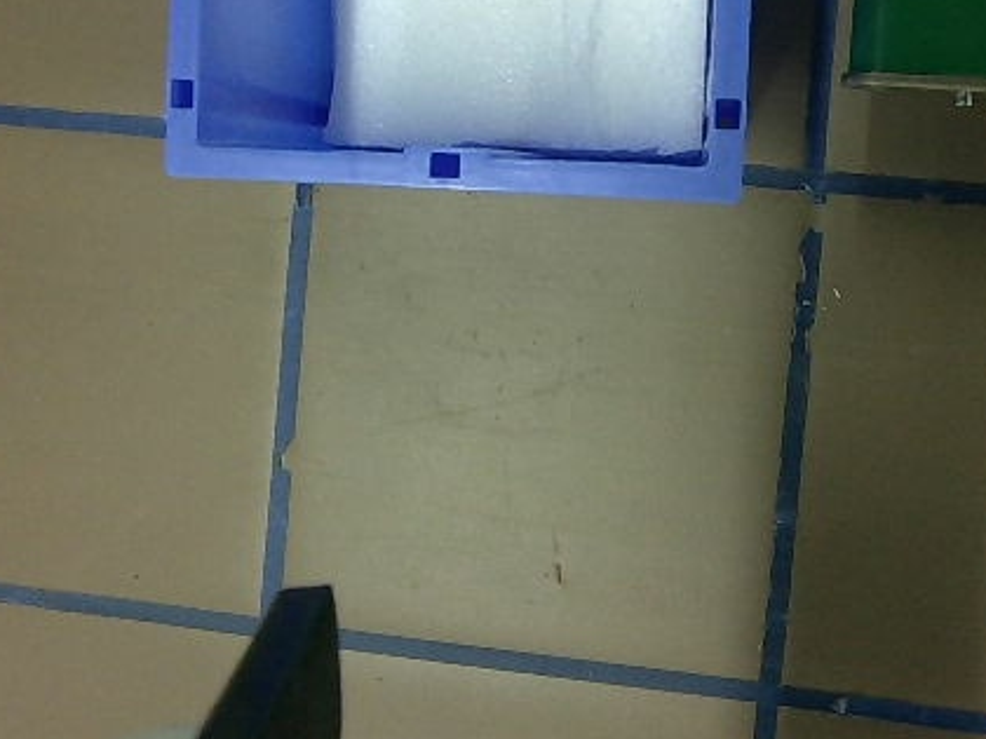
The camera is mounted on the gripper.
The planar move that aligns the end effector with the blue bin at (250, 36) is 5.5 inches to the left and 3.8 inches up.
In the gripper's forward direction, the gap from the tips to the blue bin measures 10.6 inches.
